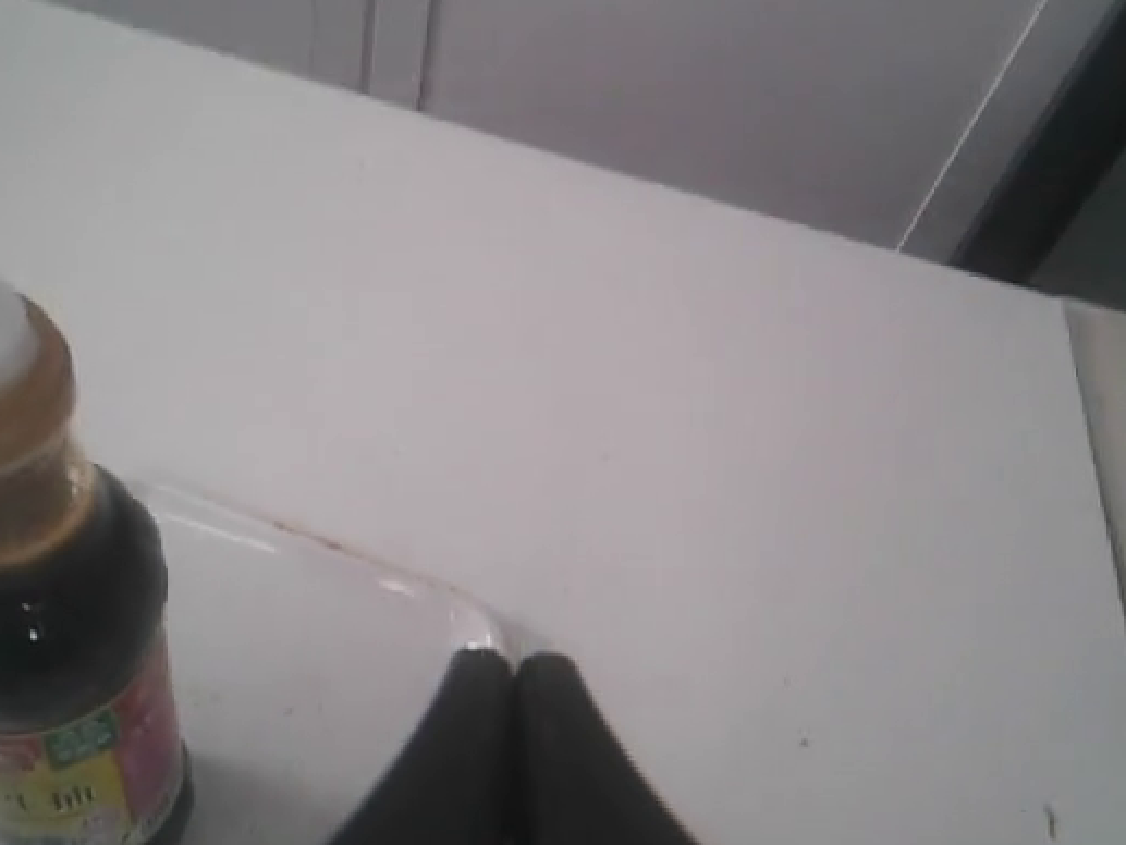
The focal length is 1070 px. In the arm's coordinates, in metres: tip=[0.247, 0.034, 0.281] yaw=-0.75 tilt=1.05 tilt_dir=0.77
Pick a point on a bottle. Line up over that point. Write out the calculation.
Bottle: pixel (27, 630)
Spot straight below the gripper: below the picture
Offset right in the picture ≈ -0.095 m
Offset up in the picture ≈ 0.071 m
Picture right, in the arm's axes = (cos(yaw), sin(yaw)) = (cos(-0.75), sin(-0.75)) = (0.732, -0.682)
Picture up, in the arm's axes = (-sin(yaw), cos(yaw)) = (0.682, 0.732)
Move = offset right · picture right + offset up · picture up = -0.095 · (0.732, -0.682) + 0.071 · (0.682, 0.732) = (-0.021, 0.117) m
Goal = tip + move = (0.247, 0.034) + (-0.021, 0.117) = (0.226, 0.151) m
Distance to move = √((-0.021)² + 0.117²) = 0.119 m
Already lined up (within 0.02 m)? 0.119 ≥ 0.02, so no
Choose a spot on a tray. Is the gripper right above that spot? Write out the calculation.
Tray: pixel (288, 608)
Spot straight below the gripper: below the picture
Offset right in the picture ≈ -0.058 m
Offset up in the picture ≈ 0.182 m
Picture right, in the arm's axes = (cos(yaw), sin(yaw)) = (cos(-0.75), sin(-0.75)) = (0.732, -0.682)
Picture up, in the arm's axes = (-sin(yaw), cos(yaw)) = (0.682, 0.732)
Move = offset right · picture right + offset up · picture up = -0.058 · (0.732, -0.682) + 0.182 · (0.682, 0.732) = (0.082, 0.173) m
Goal = tip + move = (0.247, 0.034) + (0.082, 0.173) = (0.329, 0.207) m
Distance to move = √(0.082² + 0.173²) = 0.191 m
Lined up (within 0.02 m)? 0.191 ≥ 0.02, so no
